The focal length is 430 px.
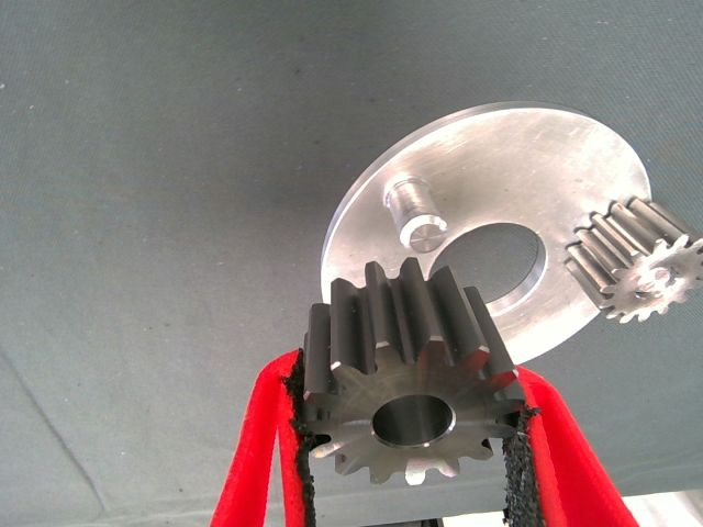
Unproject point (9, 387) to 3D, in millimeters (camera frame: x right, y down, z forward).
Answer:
(-156, 53, 189)

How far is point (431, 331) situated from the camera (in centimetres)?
7.1

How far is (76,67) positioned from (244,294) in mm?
93

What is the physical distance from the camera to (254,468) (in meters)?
0.06

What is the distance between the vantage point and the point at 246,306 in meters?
0.18

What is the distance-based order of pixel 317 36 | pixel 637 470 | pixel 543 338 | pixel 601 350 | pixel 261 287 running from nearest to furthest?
pixel 317 36 < pixel 261 287 < pixel 543 338 < pixel 601 350 < pixel 637 470

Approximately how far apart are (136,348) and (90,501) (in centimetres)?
14.6

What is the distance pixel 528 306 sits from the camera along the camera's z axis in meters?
0.19

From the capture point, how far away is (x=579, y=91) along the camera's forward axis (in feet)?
0.46

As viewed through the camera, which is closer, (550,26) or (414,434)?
(414,434)

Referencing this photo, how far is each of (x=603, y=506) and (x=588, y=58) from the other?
129 millimetres

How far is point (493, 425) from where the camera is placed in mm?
80

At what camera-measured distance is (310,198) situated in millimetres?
151

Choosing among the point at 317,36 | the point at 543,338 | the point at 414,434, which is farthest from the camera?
the point at 543,338

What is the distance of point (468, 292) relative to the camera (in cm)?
9.0

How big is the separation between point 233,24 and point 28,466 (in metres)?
0.25

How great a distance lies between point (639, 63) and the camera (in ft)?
0.45

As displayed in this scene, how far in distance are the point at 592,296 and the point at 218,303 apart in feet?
0.48

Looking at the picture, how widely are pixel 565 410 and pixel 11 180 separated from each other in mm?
165

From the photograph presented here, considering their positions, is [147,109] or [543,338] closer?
[147,109]

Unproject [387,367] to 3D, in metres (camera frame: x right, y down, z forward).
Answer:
(0.005, 0.017, 0.072)

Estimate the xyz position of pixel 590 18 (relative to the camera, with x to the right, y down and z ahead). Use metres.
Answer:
(0.069, -0.075, 0.126)

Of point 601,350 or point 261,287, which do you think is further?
point 601,350
